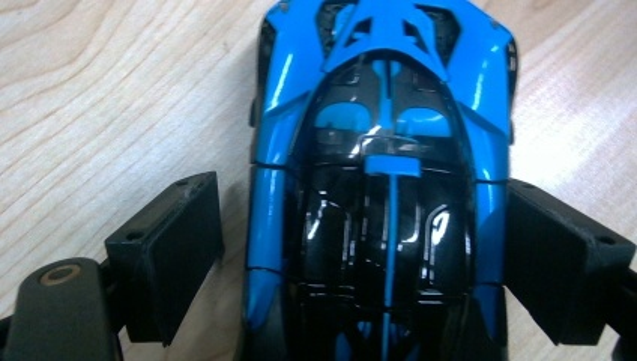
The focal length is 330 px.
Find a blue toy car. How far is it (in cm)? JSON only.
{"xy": [380, 119], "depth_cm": 7.0}
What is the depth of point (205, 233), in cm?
8.2
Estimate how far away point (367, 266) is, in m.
0.07
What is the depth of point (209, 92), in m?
0.11
